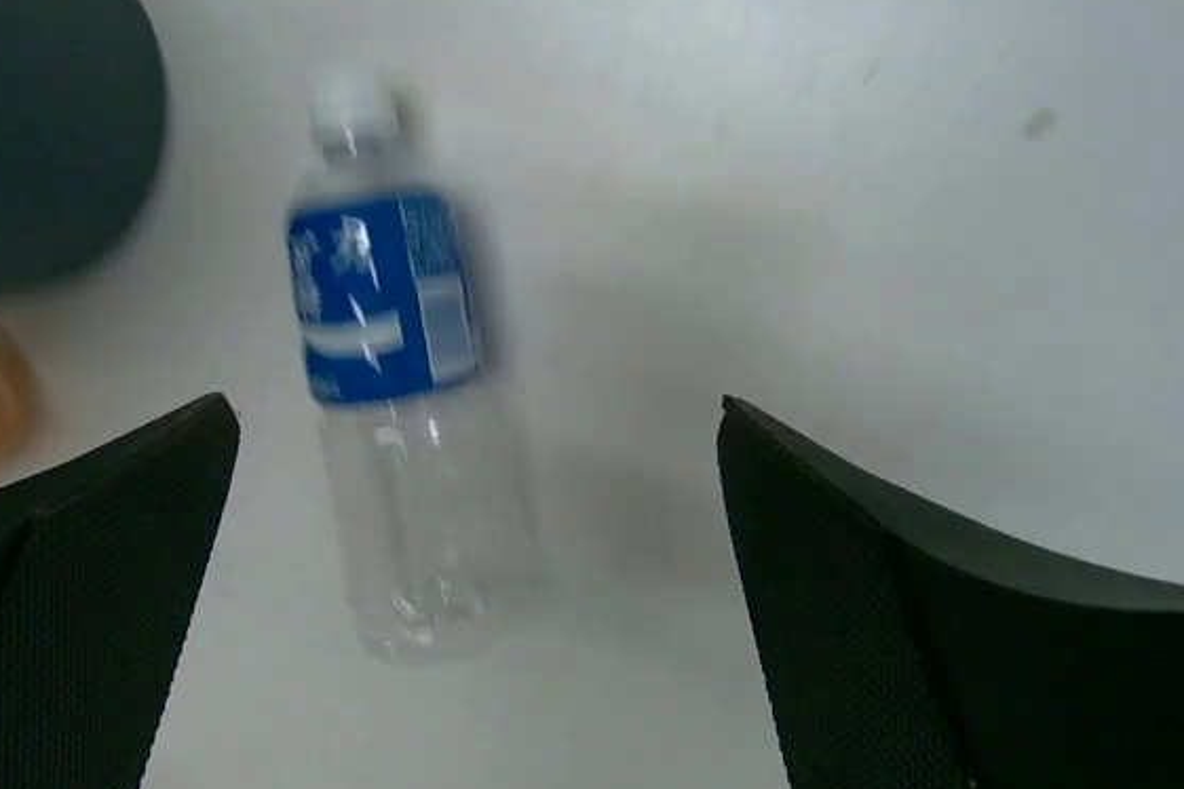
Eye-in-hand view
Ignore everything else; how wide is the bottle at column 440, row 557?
roughly 5.9 cm

